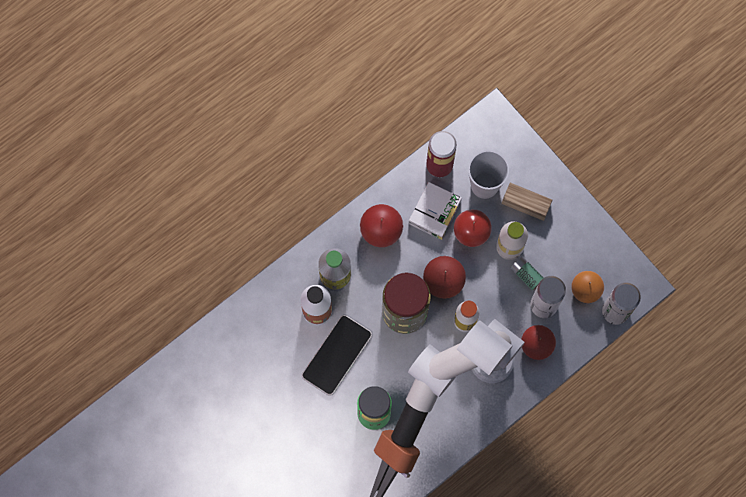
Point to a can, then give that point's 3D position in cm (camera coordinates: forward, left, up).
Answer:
(440,154), at (299.1, -12.8, 17.8)

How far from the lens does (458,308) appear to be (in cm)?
296.4

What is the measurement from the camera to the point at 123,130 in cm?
377.4

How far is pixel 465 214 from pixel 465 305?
0.648 ft

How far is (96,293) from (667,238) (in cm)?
133.5

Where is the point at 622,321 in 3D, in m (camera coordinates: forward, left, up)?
(3.026, -0.476, -0.140)

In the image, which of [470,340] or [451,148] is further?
[451,148]

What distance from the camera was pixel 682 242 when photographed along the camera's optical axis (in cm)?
371.0

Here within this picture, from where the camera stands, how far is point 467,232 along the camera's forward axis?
9.932ft

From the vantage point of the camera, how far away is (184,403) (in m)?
3.005

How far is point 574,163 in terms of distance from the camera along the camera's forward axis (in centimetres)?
375.8

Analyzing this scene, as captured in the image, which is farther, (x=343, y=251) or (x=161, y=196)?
(x=161, y=196)

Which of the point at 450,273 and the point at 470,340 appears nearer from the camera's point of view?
the point at 470,340

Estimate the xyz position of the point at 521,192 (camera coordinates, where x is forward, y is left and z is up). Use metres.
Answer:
(3.078, -0.288, 0.109)

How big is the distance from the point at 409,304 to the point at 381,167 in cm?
90.7

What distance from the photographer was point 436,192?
121.46 inches

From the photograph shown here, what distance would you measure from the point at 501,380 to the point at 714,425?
2.679 feet

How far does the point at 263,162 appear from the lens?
12.320ft
